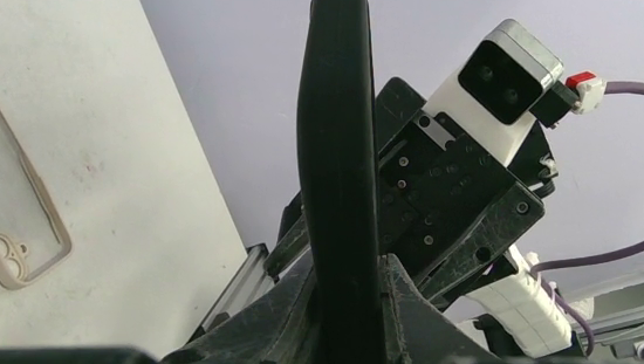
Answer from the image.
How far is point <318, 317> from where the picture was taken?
9.8 centimetres.
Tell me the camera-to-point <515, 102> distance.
26.3 centimetres.
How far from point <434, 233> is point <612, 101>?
65.0 centimetres.
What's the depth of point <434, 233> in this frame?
26.9 centimetres.
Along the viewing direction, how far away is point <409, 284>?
11.1 centimetres.
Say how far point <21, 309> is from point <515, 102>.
37.7 centimetres.
